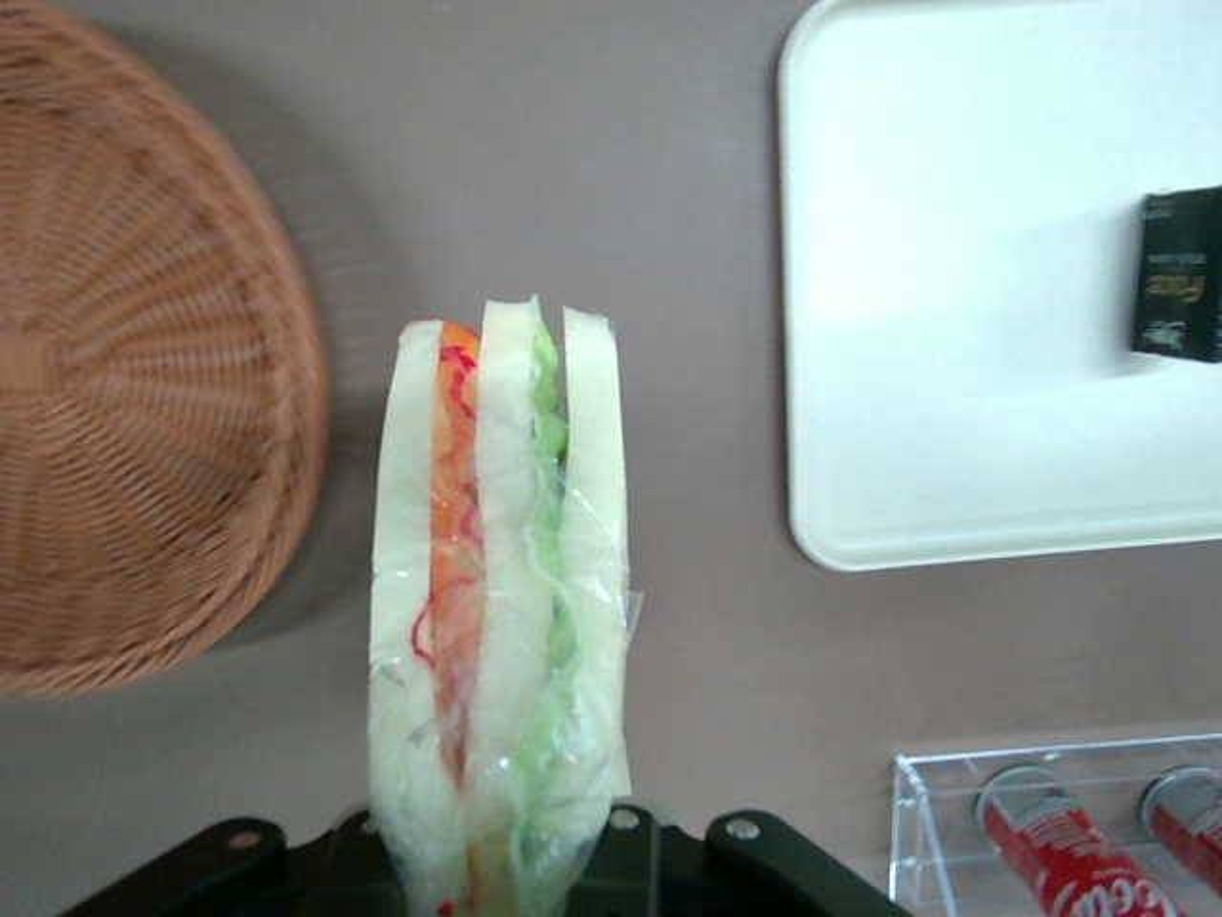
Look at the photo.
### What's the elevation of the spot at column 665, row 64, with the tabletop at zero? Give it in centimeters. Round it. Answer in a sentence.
Its height is 0 centimetres.

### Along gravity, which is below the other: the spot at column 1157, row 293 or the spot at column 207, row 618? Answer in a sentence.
The spot at column 1157, row 293 is lower.

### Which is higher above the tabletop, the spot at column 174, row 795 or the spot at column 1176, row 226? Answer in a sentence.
It's the spot at column 1176, row 226.

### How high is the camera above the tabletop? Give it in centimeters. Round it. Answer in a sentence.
The camera is at 36 centimetres.

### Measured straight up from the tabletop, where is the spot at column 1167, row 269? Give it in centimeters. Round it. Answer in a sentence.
Its height is 2 centimetres.

